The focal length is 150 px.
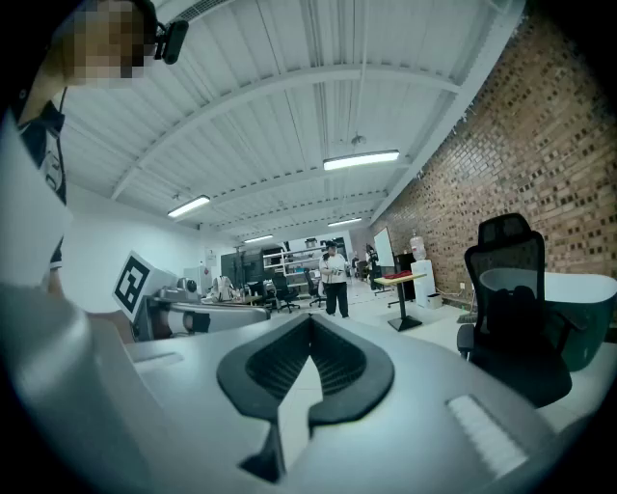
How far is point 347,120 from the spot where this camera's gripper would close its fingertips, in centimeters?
226.1

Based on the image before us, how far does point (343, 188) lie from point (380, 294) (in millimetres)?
2994

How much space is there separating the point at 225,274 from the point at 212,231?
186.9cm

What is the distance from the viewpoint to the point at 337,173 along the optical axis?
243.7cm

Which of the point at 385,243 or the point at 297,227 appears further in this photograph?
the point at 297,227

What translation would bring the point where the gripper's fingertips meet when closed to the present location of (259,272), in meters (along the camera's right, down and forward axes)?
(-1.054, 0.533, 2.746)

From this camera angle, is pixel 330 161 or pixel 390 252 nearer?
pixel 330 161

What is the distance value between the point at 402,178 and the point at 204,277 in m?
5.149

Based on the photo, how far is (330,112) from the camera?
1414mm

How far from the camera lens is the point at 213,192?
8.225 feet

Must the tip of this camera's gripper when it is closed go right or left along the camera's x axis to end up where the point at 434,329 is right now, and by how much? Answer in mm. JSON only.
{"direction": "right", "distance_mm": 1569}

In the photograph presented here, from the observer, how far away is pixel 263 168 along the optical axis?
88.13 inches

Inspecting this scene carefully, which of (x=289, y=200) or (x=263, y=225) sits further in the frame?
(x=263, y=225)

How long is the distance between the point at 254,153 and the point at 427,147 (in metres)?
2.700

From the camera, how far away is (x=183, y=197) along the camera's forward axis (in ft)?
7.601

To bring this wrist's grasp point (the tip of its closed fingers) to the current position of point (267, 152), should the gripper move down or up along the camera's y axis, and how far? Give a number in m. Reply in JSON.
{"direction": "up", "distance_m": 1.419}

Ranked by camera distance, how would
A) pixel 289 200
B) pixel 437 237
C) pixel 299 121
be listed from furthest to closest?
pixel 289 200
pixel 437 237
pixel 299 121

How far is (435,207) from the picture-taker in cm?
195.6

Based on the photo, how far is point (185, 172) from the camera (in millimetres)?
1766

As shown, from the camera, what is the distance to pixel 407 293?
8.939 feet

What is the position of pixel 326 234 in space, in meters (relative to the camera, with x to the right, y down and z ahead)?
(0.495, -0.306, 4.904)

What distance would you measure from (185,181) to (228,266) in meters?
1.919

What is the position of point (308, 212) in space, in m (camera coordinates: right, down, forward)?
(-0.111, -0.936, 4.303)

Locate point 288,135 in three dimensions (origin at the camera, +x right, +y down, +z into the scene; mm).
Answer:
(-312, -1470, 1697)

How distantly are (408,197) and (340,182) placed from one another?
149.3 cm

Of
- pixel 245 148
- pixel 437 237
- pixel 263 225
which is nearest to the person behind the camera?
pixel 245 148

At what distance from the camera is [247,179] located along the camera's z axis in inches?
95.52
